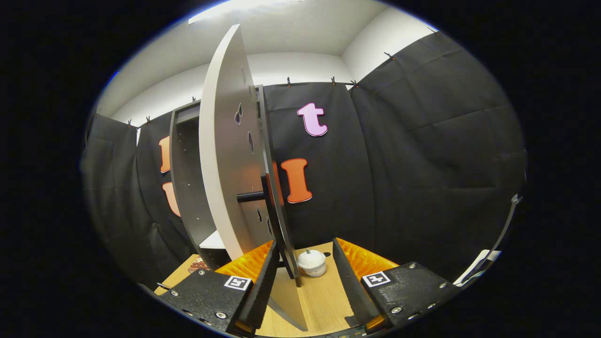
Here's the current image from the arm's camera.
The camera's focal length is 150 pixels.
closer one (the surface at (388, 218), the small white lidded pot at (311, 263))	the small white lidded pot at (311, 263)
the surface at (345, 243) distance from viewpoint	11.9 centimetres
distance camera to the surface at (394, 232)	74.8 centimetres
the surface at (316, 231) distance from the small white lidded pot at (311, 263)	32.0 centimetres
